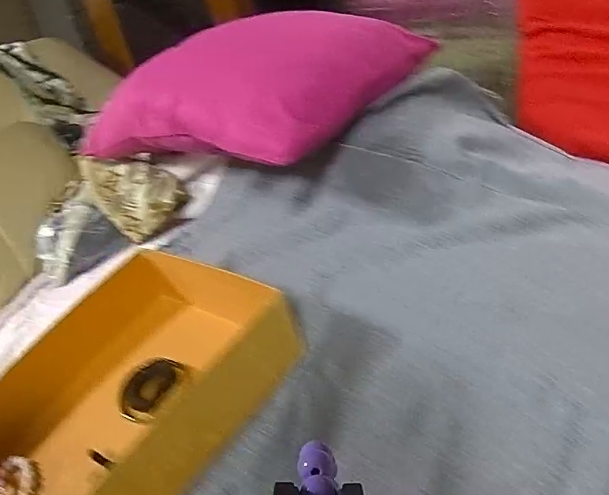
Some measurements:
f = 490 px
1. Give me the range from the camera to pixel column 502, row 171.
51.2 cm
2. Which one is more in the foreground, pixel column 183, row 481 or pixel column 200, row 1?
pixel column 183, row 481
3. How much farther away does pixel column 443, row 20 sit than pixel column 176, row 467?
57.8 cm
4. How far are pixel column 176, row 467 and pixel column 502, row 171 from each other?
44.5 cm
